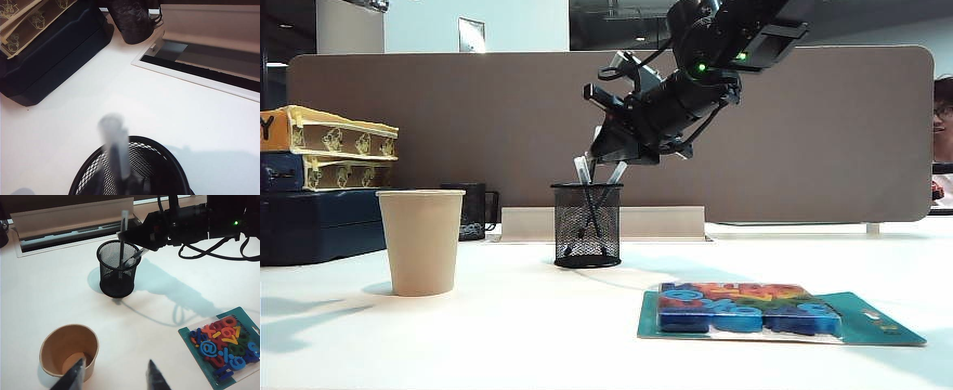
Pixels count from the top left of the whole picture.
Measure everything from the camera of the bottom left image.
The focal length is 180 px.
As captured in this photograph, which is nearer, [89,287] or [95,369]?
[95,369]

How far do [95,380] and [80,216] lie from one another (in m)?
0.476

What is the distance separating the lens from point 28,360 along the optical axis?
323mm

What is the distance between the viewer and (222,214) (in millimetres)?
259

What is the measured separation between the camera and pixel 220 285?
48.6 centimetres

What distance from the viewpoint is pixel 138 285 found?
0.456 metres

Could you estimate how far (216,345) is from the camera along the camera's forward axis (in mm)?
368

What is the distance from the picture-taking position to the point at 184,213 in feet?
0.911

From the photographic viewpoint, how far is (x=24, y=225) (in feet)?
1.699

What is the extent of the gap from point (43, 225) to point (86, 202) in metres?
0.152

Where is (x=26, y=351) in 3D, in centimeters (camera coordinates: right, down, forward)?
(-19.1, 10.4, 33.2)

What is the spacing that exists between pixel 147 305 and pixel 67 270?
0.710 ft

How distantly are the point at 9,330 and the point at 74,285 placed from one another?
15.5 centimetres

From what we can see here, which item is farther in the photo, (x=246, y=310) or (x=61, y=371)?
(x=246, y=310)

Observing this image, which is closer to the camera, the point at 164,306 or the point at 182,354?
the point at 182,354

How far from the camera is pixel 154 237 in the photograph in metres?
0.295

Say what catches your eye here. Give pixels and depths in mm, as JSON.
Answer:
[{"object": "paper cup", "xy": [68, 353], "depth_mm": 321}, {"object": "pen", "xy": [121, 239], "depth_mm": 346}]

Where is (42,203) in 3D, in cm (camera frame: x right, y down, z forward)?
(-26.0, -25.6, 53.1)
